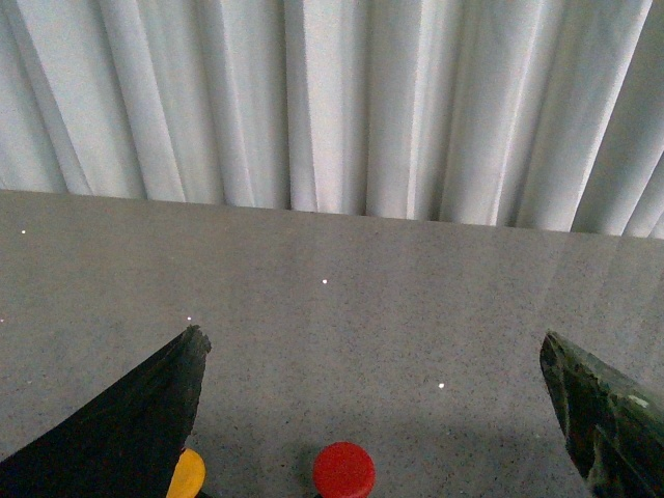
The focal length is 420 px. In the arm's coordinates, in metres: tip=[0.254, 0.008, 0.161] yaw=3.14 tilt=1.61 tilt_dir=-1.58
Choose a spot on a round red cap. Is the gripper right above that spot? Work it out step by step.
Round red cap: at (344, 469)
Spot straight below the gripper: below the image
Error right in the image: about 0.005 m
Error up in the image: about 0.080 m
Image right, in the arm's axes = (cos(yaw), sin(yaw)) = (cos(3.14), sin(3.14)) = (-1.000, 0.002)
Image up, in the arm's axes = (-sin(yaw), cos(yaw)) = (-0.002, -1.000)
Move = error right * image right + error up * image up = 0.005 * (-1.000, 0.002) + 0.080 * (-0.002, -1.000) = (-0.005, -0.080) m
Goal = tip + move = (0.254, 0.008) + (-0.005, -0.080) = (0.249, -0.072) m
Distance to move = sqrt((-0.005)^2 + (-0.080)^2) = 0.080 m
Lined up (within 0.02 m)? 0.080 >= 0.02, so no
